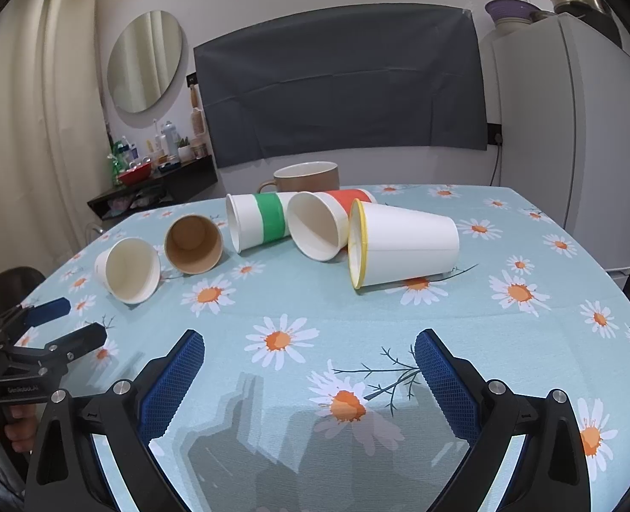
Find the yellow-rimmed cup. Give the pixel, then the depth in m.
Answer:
(405, 244), 0.196 m

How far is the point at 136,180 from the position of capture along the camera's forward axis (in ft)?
2.979

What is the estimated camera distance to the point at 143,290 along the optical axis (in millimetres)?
258

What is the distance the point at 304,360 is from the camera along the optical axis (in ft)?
0.556

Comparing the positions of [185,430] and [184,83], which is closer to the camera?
[185,430]

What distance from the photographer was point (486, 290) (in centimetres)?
20.0

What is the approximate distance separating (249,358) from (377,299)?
0.113 metres

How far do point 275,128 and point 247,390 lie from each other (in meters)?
1.003

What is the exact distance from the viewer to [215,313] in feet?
0.731

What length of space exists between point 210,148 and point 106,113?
0.819 m

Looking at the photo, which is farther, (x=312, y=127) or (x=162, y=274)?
(x=312, y=127)

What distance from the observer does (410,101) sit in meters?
0.797

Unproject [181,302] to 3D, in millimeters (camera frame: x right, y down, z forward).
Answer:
(-137, 48, 243)

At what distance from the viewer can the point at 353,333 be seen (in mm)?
187

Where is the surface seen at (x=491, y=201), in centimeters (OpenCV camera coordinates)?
(31.3, -9.6, 38.0)

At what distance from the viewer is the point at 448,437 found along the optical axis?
104 mm

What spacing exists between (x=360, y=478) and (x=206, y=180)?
1157 millimetres

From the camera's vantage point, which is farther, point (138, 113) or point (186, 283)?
point (138, 113)
